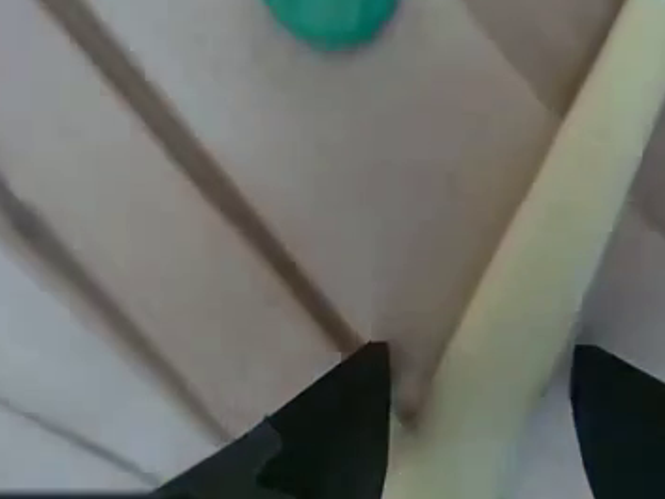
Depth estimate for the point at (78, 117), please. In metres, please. Approx. 0.113 m
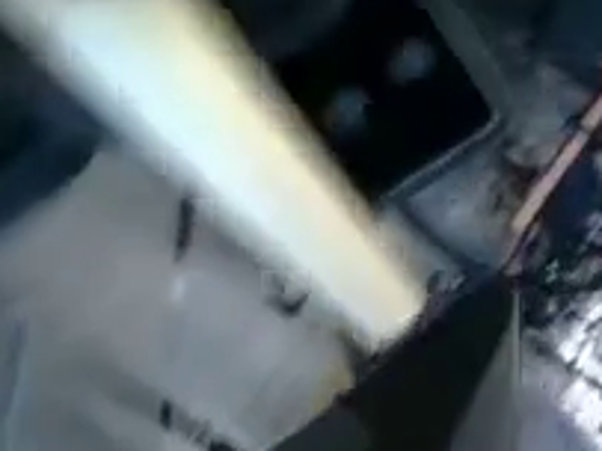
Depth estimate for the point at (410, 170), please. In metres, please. Approx. 0.210 m
